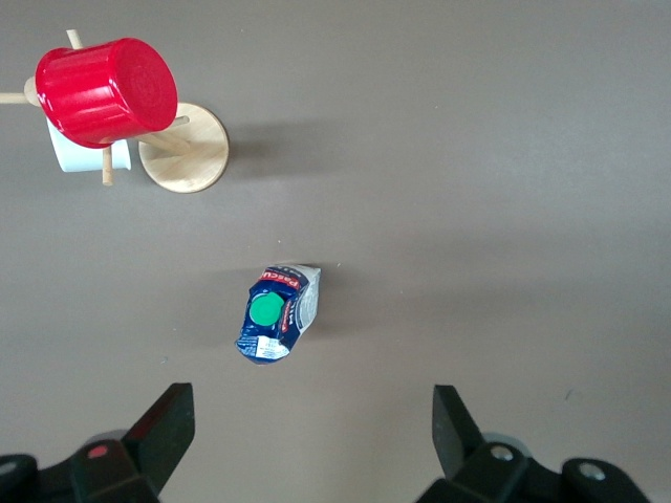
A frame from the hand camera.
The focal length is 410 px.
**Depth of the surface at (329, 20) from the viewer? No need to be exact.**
56 cm from the camera.

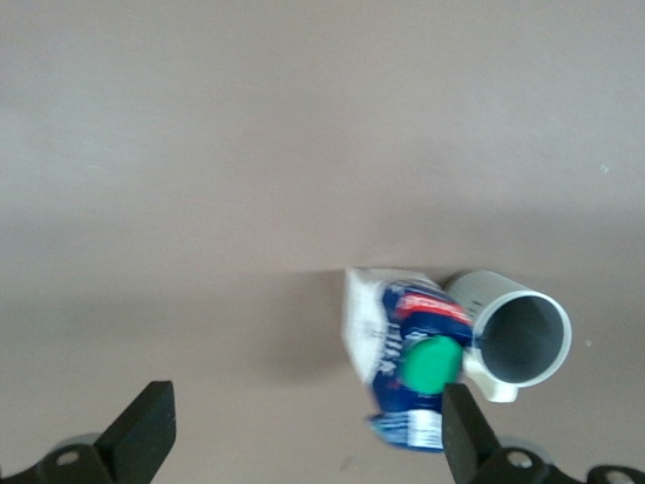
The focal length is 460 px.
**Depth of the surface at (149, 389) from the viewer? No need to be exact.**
14 cm from the camera.

